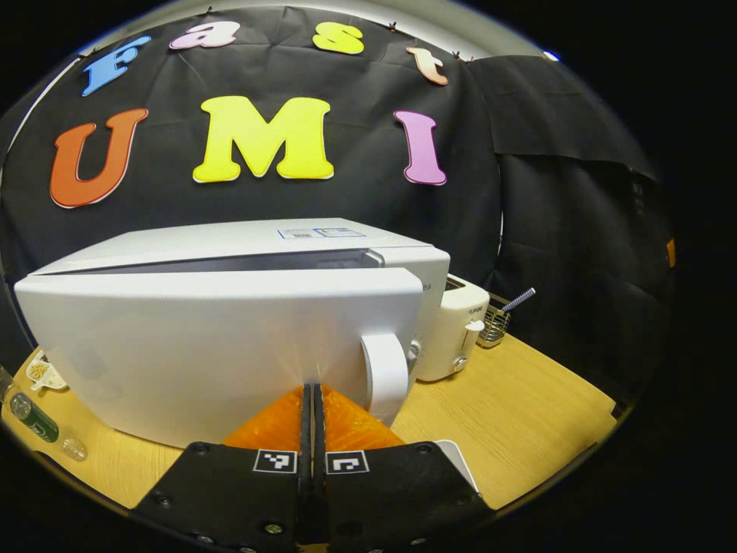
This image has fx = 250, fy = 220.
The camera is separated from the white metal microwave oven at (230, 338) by 0.108 m.
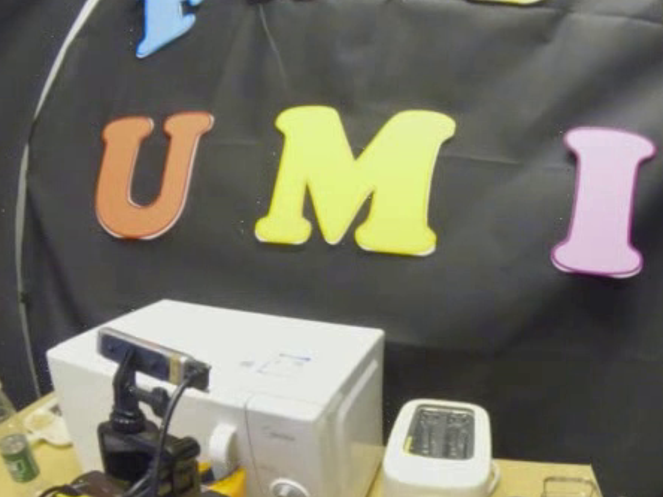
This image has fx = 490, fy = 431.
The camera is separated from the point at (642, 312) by 0.714 m.
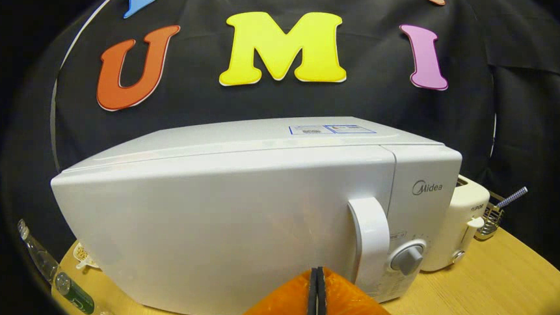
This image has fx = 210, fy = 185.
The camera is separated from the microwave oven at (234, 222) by 0.122 m.
